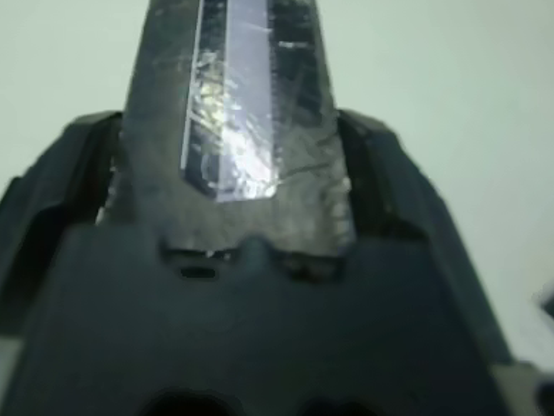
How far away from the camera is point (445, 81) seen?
318 mm

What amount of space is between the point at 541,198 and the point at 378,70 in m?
0.137

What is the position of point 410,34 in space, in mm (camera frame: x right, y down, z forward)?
(113, -147, 359)

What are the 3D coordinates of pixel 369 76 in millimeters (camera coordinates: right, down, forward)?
(68, -98, 313)

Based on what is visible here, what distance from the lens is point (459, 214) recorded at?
23.8 cm

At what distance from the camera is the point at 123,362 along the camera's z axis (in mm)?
44

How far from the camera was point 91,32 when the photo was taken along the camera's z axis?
317 mm

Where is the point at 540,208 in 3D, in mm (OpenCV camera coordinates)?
(141, -1, 248)

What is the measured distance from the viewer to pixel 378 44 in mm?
343

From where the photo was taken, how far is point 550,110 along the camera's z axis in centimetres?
30.8

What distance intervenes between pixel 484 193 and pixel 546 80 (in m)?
0.148

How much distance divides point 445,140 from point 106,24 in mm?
276

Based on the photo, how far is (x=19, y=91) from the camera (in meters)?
0.260

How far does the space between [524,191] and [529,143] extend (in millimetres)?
46

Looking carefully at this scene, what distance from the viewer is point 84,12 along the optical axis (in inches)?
13.25

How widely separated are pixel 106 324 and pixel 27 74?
0.297 meters

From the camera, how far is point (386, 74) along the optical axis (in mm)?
317
